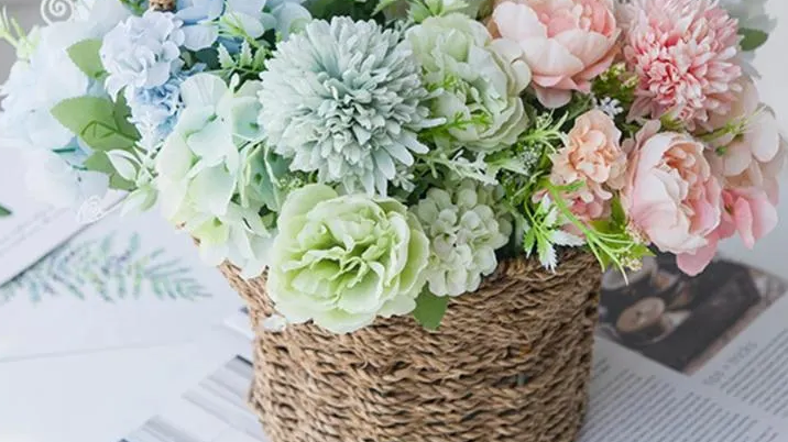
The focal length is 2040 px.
How far do you reckon the spot at pixel (76, 426) is from the green chrysanthemum ball seen at (346, 103)?

29.4 centimeters or so.

How far do you reckon the spot at pixel (458, 177) is from the green carnation seen at (346, 258)?

6.8 centimeters or so.

How far do you reckon the spot at pixel (51, 163) is from the spot at pixel (312, 399)?

17.5 centimeters or so.

